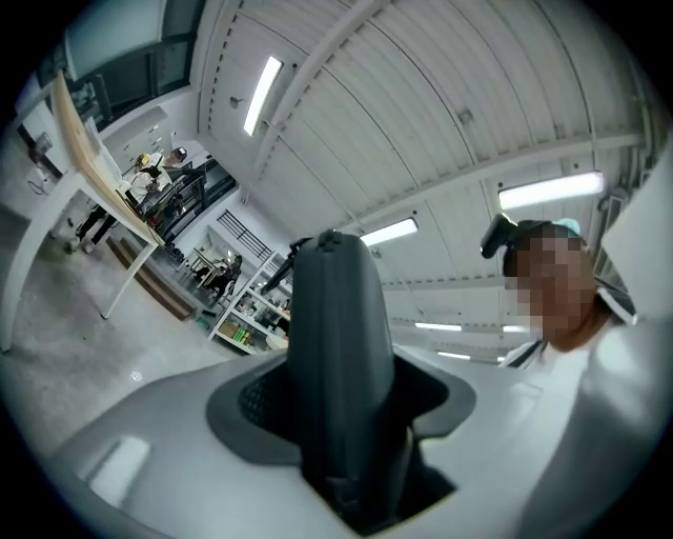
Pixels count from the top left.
**Distance of the point at (x=221, y=280) from the lens? Measure in m.**
2.92 metres

**From the camera's point of view, is the point at (x=291, y=236) more than 7.6 metres away?**
no

**How much is the distance from the point at (x=221, y=280) to the point at (x=291, y=236)? Measure in m.**
1.99 metres

